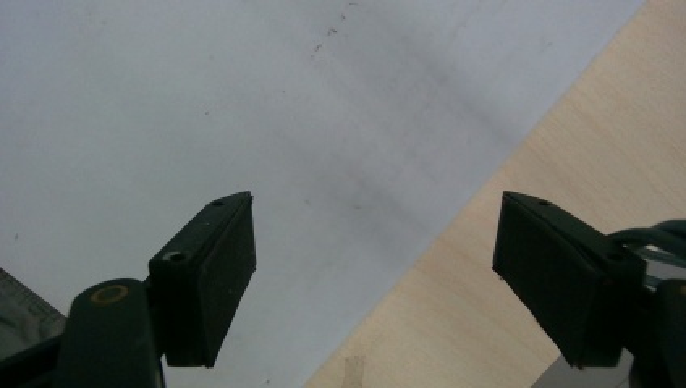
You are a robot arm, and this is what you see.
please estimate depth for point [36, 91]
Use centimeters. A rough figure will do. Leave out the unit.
18
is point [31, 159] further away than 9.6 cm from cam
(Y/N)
Y
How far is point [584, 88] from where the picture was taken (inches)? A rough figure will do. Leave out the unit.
8
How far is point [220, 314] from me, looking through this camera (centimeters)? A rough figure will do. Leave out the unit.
8
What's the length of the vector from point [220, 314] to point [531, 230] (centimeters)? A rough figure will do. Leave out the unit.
8
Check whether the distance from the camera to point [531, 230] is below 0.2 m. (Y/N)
Y
